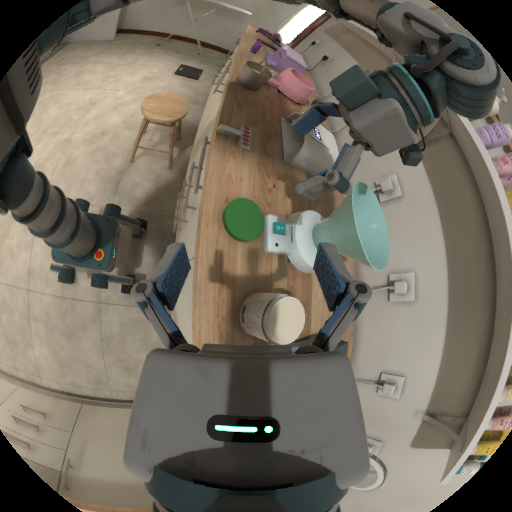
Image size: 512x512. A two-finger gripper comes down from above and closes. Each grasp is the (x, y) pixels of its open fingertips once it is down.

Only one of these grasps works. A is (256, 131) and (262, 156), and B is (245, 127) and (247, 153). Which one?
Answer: B

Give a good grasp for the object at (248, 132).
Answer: [[232, 125], [256, 137]]

